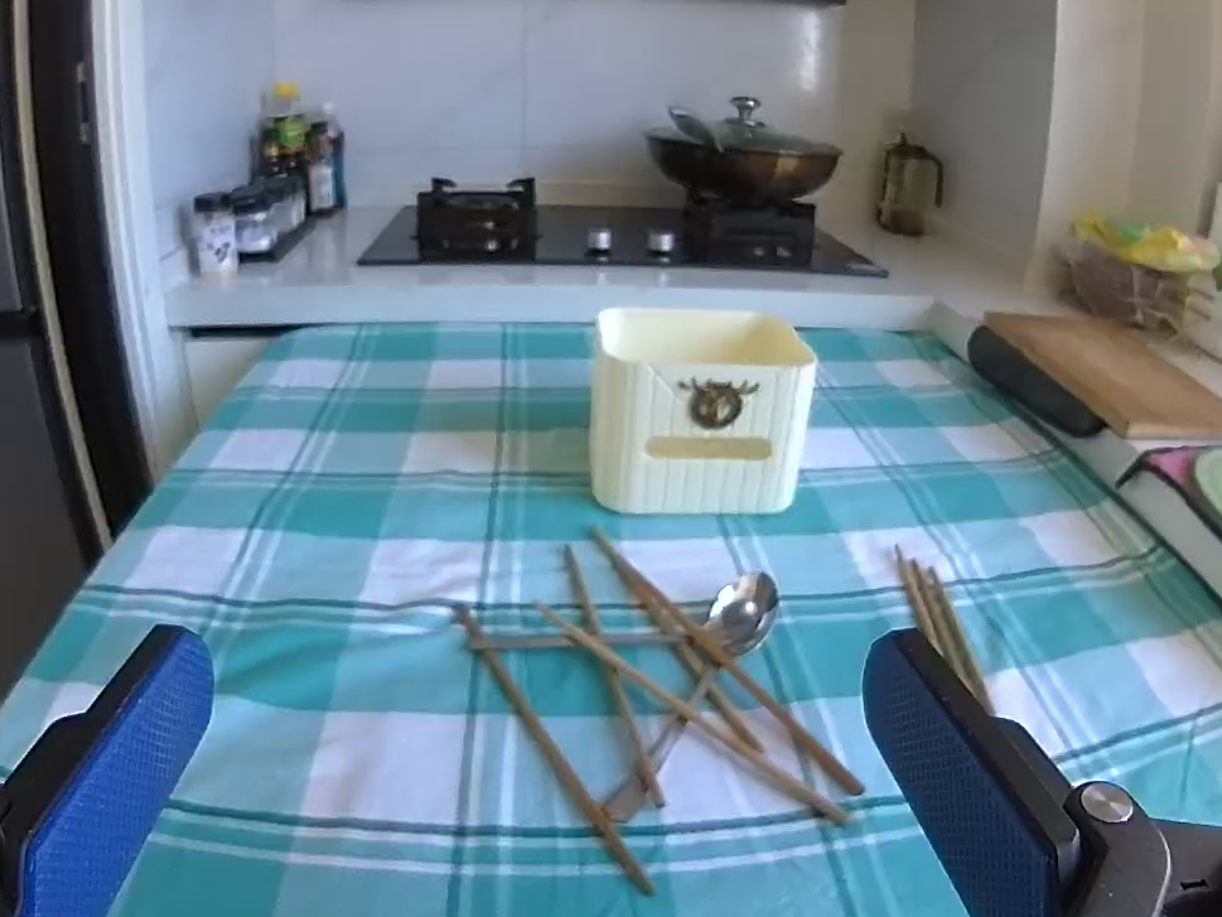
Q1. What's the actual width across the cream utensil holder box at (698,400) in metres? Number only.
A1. 0.160

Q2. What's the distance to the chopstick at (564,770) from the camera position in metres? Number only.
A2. 0.364

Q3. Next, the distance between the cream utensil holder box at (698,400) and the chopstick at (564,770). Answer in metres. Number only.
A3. 0.278

